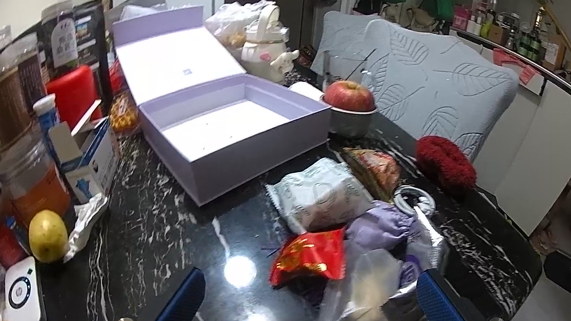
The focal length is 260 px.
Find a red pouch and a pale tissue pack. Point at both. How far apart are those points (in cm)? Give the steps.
Red pouch: pixel (309, 258), depth: about 18.6 cm
Pale tissue pack: pixel (321, 199), depth: about 21.8 cm
Difference in the image plane: about 4.4 cm
Depth difference = 21.8 - 18.6 = 3.2 cm
Total distance = sqrt(difference in the image plane^2 + depth difference^2) = sqrt(4.4^2 + 3.2^2) = 5.4 cm
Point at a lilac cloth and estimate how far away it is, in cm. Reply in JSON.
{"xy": [380, 223], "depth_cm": 23.2}
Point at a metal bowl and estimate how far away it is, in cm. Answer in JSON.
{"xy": [351, 124], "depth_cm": 37.1}
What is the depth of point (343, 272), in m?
0.17
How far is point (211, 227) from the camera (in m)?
0.25
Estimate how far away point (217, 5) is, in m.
0.85
